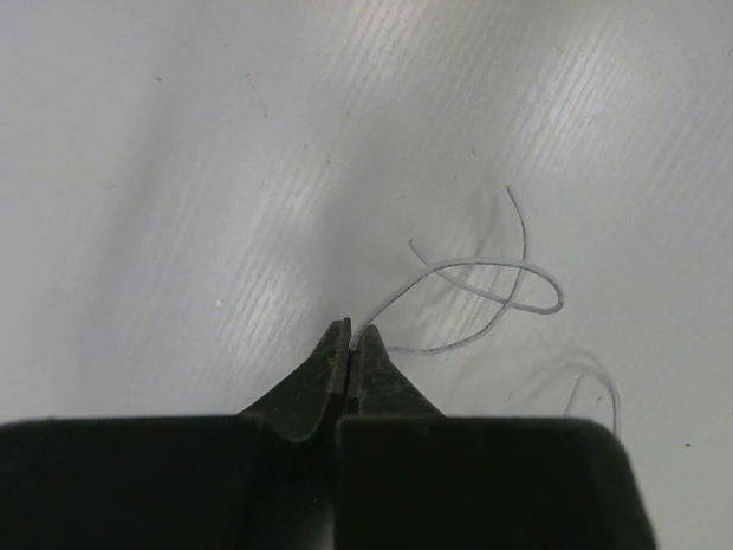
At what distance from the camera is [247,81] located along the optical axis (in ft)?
0.488

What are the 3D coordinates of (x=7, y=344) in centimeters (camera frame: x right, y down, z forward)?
(-13.1, 2.5, 16.9)

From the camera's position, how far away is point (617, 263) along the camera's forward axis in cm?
16.3

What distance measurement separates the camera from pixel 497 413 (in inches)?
6.95

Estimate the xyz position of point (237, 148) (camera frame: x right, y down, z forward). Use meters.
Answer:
(-0.043, -0.042, 0.154)

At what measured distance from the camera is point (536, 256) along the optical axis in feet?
0.533

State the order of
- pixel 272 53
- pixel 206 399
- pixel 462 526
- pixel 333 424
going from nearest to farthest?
pixel 462 526, pixel 333 424, pixel 272 53, pixel 206 399

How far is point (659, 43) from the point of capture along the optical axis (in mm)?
147

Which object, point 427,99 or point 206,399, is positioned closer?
point 427,99

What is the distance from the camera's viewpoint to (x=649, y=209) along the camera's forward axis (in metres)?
0.159

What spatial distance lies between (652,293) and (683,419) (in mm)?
56

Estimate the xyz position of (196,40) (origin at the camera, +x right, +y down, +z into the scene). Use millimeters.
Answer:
(-53, -74, 146)

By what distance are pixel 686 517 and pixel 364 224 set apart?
0.599 ft

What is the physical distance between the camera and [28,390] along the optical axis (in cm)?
17.3

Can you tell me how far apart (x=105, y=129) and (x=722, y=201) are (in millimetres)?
211

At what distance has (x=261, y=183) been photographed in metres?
0.156

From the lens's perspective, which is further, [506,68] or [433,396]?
[433,396]

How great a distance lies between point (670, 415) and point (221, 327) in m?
0.176

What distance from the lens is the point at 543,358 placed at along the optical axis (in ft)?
0.563

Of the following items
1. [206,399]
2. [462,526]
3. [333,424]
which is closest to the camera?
[462,526]

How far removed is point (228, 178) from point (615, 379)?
0.524ft

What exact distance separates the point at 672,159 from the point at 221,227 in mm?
156
